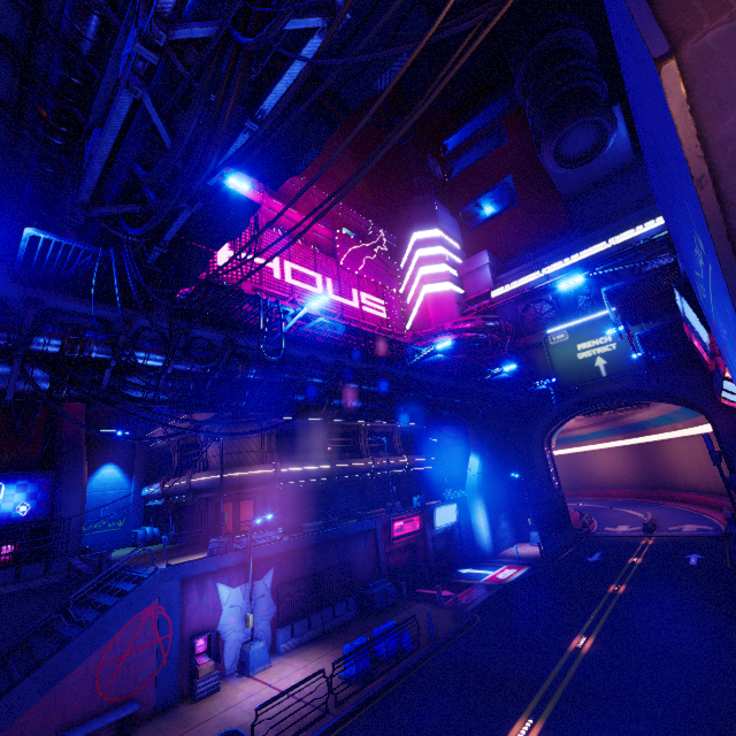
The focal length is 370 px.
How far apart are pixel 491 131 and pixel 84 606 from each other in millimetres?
65656

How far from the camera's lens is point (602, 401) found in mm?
33656

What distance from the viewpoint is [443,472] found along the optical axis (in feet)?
128

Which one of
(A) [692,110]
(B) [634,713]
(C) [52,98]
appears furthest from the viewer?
(B) [634,713]

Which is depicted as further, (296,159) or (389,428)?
(389,428)

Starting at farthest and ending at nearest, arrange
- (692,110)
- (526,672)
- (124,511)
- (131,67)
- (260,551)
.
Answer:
(124,511) > (260,551) > (526,672) > (131,67) > (692,110)

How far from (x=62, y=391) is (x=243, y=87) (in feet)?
32.3

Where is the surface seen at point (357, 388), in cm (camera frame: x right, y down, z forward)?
(-53, 97, 1775)

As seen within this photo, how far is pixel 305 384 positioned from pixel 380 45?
1170 centimetres

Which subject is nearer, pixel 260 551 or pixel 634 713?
pixel 634 713

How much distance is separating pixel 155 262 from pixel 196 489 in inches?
582

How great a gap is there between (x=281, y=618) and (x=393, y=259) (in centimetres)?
4042

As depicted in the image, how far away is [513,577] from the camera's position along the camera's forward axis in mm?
24328

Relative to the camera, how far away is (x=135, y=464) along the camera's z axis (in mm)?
31312

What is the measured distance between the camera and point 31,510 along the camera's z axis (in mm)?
21625

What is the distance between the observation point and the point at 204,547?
23031 mm

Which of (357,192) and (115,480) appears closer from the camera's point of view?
(115,480)

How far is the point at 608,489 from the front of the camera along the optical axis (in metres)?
58.9

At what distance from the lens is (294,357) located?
1484 centimetres

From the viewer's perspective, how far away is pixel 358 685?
13359mm

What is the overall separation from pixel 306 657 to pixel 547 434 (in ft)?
97.5

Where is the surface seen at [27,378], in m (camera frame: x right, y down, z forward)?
(-9.02, 0.29, 9.73)

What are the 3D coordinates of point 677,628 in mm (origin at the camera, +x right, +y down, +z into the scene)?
(12600, 10590, 14961)
